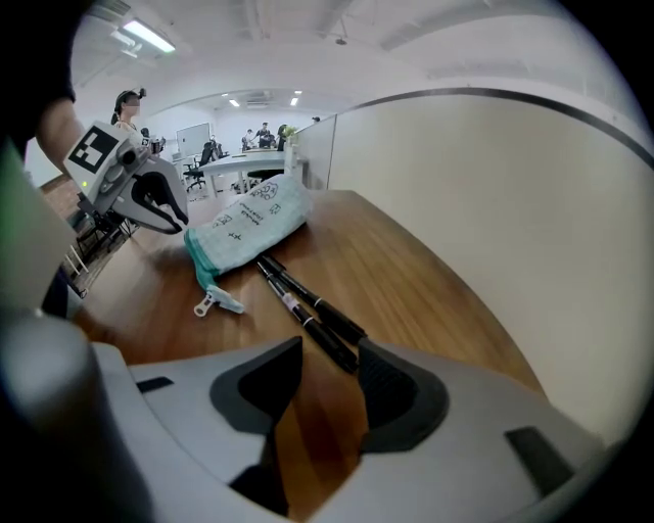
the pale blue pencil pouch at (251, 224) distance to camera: 189 mm
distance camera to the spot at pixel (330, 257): 199 mm
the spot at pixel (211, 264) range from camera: 150 mm
